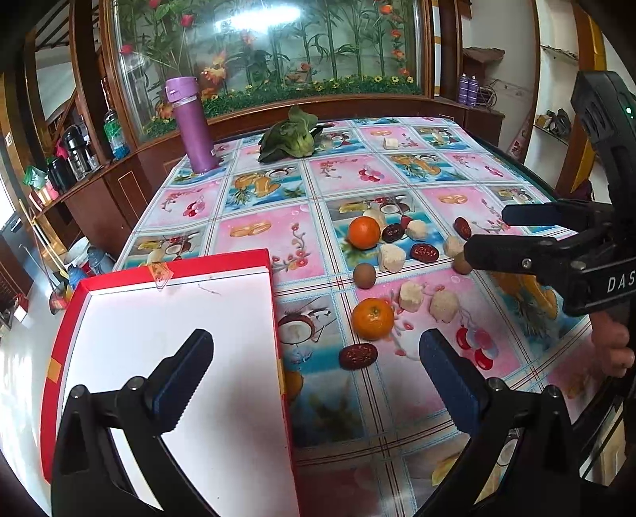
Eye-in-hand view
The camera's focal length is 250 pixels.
For reaching the dark wrinkled date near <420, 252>, does the purple bottle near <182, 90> go up or down in the picture?
A) up
B) down
B
With respect to the camera, is the orange near <372, 316> moved farther or closer when it's brought to the purple bottle?
A) closer
B) farther
B
I'm curious, is the orange near <372, 316> wider than 50 millimetres?
A) No
B) Yes
A
From the camera's view, to reach the purple bottle, which way must the dark wrinkled date travel horizontally?
A) left
B) right
A
